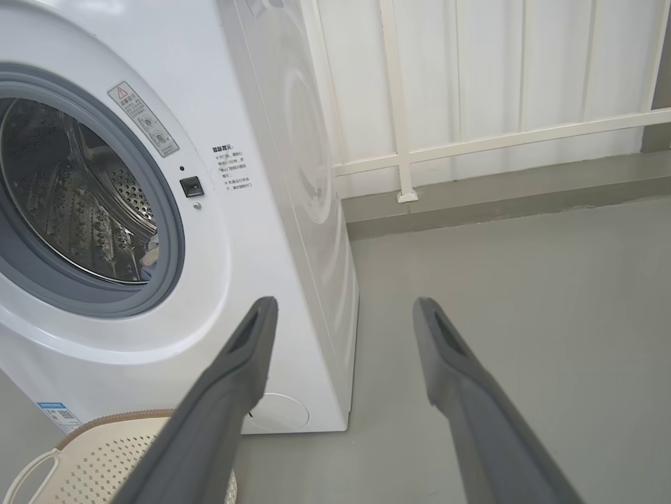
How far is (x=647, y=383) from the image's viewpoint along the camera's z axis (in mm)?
513

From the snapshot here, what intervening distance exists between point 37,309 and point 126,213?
0.903 ft

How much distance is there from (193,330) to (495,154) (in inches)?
43.13

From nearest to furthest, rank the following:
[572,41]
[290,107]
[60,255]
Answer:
[290,107]
[60,255]
[572,41]

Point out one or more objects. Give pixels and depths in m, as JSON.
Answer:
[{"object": "pale railing", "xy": [516, 133], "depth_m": 1.066}]

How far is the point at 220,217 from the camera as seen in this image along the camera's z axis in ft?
1.254

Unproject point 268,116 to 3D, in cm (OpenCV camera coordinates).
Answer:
(-7.0, -14.2, 35.8)

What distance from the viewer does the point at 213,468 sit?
5.7 cm

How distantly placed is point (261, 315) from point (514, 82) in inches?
47.00

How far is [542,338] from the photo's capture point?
63.8 cm

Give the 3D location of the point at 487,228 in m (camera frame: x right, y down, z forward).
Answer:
(0.452, -0.070, 1.027)

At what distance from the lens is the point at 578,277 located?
0.759 m

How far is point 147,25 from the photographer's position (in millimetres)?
285

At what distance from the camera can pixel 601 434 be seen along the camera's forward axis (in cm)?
46.7

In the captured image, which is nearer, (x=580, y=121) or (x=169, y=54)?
(x=169, y=54)

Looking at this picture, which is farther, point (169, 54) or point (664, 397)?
point (664, 397)

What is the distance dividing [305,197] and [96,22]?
0.274 metres

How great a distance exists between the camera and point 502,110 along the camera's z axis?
1051mm
